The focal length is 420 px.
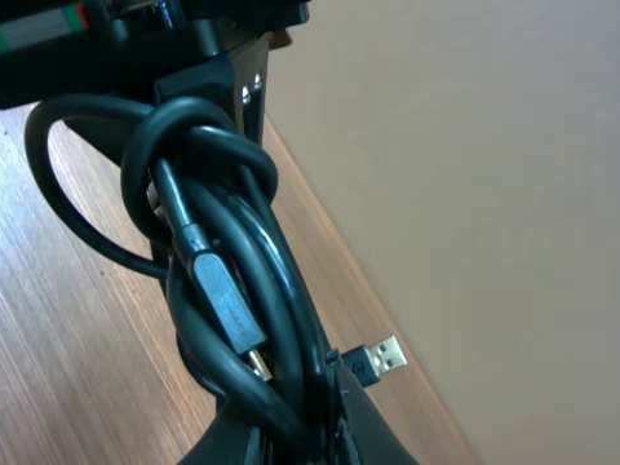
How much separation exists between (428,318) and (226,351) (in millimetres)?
606

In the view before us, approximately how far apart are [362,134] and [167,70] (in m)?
0.55

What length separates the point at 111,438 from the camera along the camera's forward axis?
1.031ft

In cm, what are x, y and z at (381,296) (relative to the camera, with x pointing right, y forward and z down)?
(11.4, 67.4, 10.2)

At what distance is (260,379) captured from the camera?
3.02 inches

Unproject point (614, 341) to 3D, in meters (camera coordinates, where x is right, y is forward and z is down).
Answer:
(0.374, 0.518, 0.134)

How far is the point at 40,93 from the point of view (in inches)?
4.25

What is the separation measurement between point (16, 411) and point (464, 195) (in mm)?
535

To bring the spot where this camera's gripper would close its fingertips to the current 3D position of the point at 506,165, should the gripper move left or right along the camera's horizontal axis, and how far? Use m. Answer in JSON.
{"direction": "right", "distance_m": 0.254}

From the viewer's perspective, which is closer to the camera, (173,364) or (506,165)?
(173,364)

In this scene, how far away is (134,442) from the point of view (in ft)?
1.06

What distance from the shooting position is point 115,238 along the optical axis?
0.40 meters

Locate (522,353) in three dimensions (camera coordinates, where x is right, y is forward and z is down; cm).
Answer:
(29.2, 57.8, 16.6)

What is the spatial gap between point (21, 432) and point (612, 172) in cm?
61.6

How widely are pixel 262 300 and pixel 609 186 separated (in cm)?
54.3

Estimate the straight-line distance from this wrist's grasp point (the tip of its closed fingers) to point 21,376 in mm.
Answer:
293

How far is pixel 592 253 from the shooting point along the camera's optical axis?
511 millimetres

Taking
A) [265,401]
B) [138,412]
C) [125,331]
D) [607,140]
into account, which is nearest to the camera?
[265,401]

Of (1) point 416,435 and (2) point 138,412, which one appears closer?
(2) point 138,412

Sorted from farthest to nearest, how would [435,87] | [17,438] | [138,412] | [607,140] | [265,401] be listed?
[435,87] > [607,140] > [138,412] > [17,438] > [265,401]

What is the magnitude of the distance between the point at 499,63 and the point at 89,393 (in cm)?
56.1

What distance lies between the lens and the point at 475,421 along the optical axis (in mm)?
635

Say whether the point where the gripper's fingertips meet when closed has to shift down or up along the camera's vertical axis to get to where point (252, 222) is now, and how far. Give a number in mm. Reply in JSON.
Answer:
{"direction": "up", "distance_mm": 37}

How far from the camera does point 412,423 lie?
57.8cm

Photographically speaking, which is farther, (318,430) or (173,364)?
(173,364)

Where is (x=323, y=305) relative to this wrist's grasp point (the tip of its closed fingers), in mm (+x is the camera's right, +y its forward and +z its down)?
(20, 475, 64)

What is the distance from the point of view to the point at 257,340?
3.10 inches
